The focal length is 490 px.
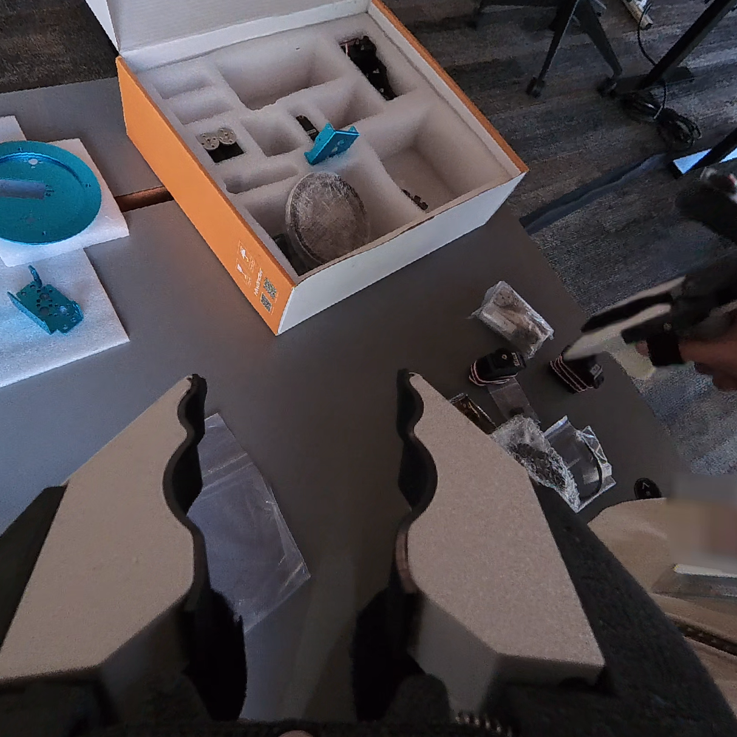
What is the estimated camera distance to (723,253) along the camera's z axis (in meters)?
2.189

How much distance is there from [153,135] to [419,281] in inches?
12.43

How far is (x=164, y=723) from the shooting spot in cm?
4.9

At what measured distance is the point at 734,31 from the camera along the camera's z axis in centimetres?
304.6

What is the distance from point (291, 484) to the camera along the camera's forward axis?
1.431 ft

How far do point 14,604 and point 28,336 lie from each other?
433 mm

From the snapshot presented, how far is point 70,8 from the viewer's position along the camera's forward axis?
1585mm

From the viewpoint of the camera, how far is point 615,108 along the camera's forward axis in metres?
2.376

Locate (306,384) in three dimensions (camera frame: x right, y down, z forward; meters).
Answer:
(-0.068, 0.022, 0.485)

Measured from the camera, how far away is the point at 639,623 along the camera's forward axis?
0.070m

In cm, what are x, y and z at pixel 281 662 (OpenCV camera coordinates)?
(-7.5, 24.5, 36.9)

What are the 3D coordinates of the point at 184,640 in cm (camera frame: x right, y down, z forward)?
(-2.7, 3.9, 6.2)

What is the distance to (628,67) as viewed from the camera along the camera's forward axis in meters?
2.549

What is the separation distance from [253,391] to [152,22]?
0.371 metres

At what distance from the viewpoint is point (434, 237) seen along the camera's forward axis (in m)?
0.579
